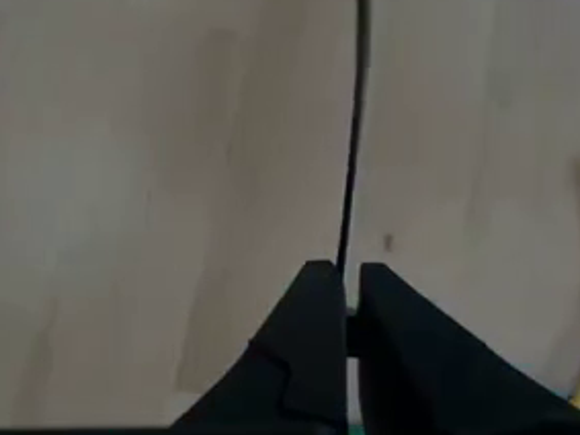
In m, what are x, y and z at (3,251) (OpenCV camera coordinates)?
(-0.086, 0.010, 0.200)

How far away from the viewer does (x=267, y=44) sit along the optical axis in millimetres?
226

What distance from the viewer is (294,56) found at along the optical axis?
0.23 m

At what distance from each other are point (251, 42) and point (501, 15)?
0.10 metres

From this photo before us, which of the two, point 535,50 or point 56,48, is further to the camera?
point 535,50

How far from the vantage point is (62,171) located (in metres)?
0.21

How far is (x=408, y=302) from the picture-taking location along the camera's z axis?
8.8cm

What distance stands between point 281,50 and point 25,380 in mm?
132

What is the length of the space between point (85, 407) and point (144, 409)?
1.7cm

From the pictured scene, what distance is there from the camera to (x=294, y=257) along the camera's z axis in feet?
0.73

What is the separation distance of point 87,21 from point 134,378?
11.4 centimetres

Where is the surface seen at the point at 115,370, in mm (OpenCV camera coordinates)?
(-53, 46, 204)

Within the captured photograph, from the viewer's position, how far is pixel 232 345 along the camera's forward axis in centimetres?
21.4

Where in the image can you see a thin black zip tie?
(361, 50)

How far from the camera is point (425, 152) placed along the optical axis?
23.6 centimetres

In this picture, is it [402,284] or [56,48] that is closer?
[402,284]

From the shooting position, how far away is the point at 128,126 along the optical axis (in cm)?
21.2
